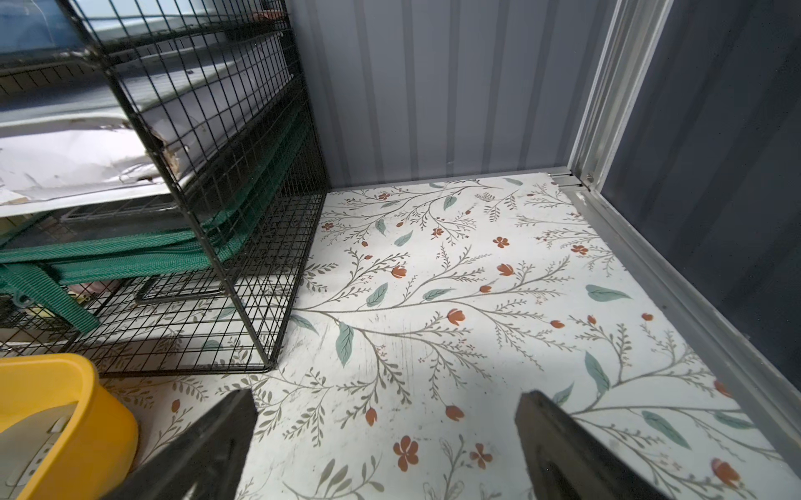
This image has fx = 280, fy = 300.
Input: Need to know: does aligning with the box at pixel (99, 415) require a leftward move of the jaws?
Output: yes
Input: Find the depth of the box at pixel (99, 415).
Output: about 16.8 centimeters
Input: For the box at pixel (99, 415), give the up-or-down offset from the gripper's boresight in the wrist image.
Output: 7.3 centimeters down
